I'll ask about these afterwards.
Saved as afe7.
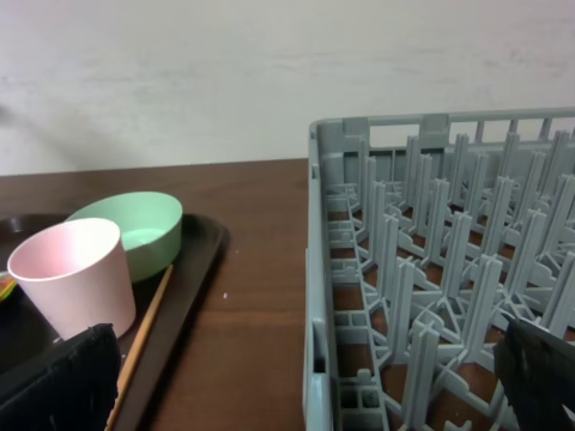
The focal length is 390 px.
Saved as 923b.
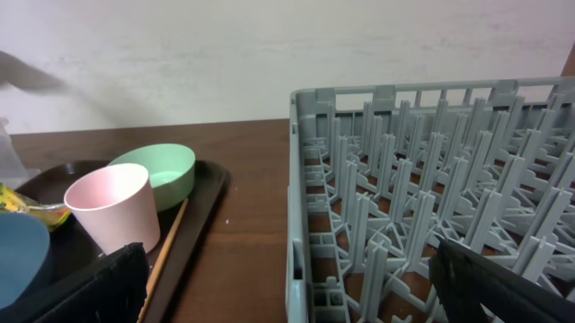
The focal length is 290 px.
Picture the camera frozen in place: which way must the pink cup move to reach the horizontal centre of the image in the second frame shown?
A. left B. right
B
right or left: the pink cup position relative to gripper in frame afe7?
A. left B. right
A
